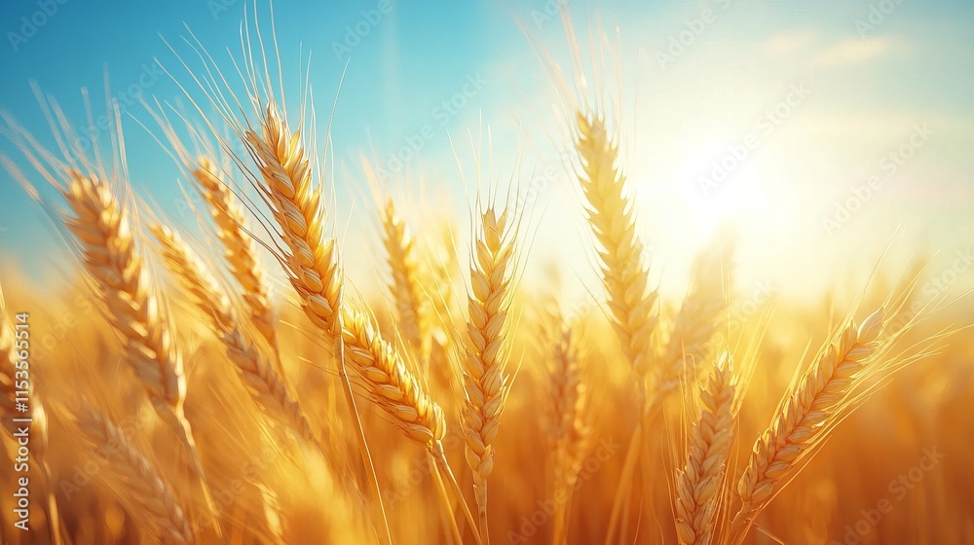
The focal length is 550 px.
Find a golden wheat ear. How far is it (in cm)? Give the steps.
Location: (616, 239)
Edge pixels: (588, 115), (645, 374)
Apparent size = √((645 - 588)² + (374 - 115)²) = 265 px
Physical size ≈ 9.3 cm
Distance from the camera = focal length · physical size / apparent size = 550 · 9.3 / 265 = 19.3 cm
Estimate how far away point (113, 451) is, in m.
0.158
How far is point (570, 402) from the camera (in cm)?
22.1
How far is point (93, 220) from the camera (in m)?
0.168
